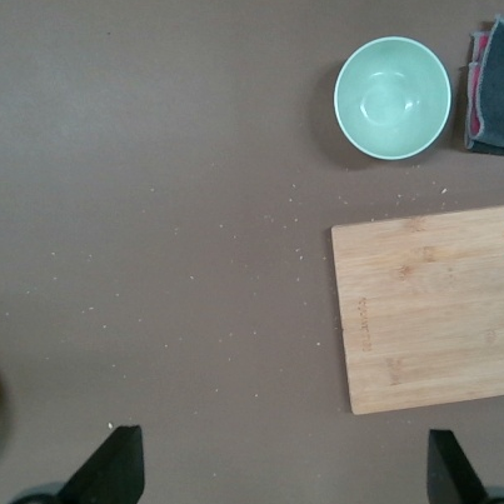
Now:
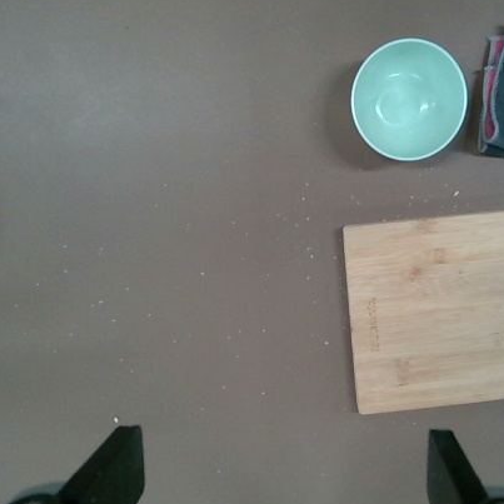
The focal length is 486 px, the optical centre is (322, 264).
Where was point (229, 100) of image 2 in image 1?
[213, 103]
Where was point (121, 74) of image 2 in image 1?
[105, 80]
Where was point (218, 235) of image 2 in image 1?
[206, 239]
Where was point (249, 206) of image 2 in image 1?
[236, 209]
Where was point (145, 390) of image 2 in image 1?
[138, 395]
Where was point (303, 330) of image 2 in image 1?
[294, 332]
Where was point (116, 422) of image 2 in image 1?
[112, 426]
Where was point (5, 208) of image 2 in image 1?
out of view
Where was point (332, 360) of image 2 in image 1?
[324, 361]
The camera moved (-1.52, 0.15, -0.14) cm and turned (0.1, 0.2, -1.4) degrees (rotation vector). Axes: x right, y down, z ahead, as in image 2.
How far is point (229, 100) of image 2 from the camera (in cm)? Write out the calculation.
In image 1: (213, 103)
Lens distortion: small
Corrected for the turn = (213, 103) rotated by (-0.1, -0.2, 1.4) degrees = (215, 101)
Shift in x = 215 - 229 = -14 px
Pixels from centre = 215 - 322 = -107 px
Depth = (focal length × move right - pixels from centre × move ahead) / shift = (486 × (-1.52) - (-107) × (-0.14)) / (-14) = (-738.72 - 14.98) / (-14) = -753.7 / (-14) = 53.8 cm
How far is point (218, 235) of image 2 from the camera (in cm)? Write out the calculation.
In image 1: (206, 239)
Lens distortion: small
Corrected for the turn = (206, 239) rotated by (-0.1, -0.2, 1.4) degrees = (205, 237)
Shift in x = 205 - 218 = -13 px
Pixels from centre = 205 - 322 = -117 px
Depth = (focal length × move right - pixels from centre × move ahead) / shift = (486 × (-1.52) - (-117) × (-0.14)) / (-13) = (-738.72 - 16.38) / (-13) = -755.1 / (-13) = 58.1 cm
